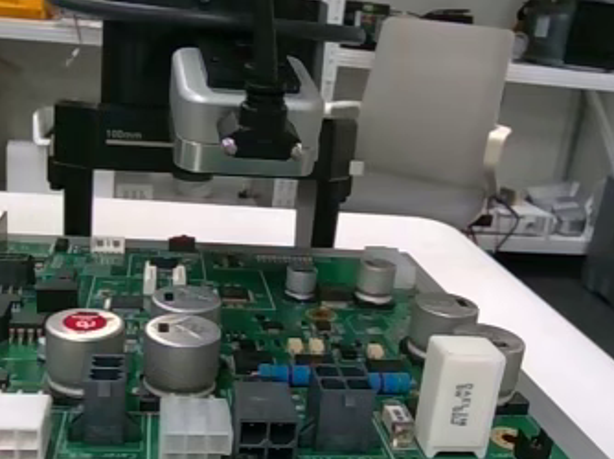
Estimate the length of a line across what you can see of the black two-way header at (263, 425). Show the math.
True span ≈ 1.3 cm
Endpoints: (234, 425), (296, 425)
Apparent span = 296 - 234 = 62 px
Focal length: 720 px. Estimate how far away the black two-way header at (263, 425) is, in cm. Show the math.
Depth = focal length · true span / apparent span = 720 · 1.3 / 62 = 15.1 cm
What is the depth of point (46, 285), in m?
0.212
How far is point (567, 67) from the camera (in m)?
2.727
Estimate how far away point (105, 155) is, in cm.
25.6
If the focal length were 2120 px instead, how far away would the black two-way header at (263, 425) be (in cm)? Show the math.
Depth = focal length · true span / apparent span = 2120 · 1.3 / 62 = 44.5 cm
